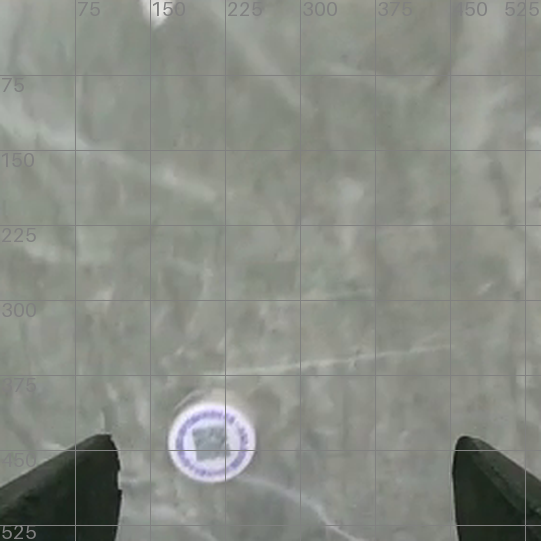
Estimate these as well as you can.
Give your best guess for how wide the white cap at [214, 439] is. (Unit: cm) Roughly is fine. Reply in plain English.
That'd be about 3 centimetres.
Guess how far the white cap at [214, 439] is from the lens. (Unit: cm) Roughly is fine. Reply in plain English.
25 centimetres from the camera.
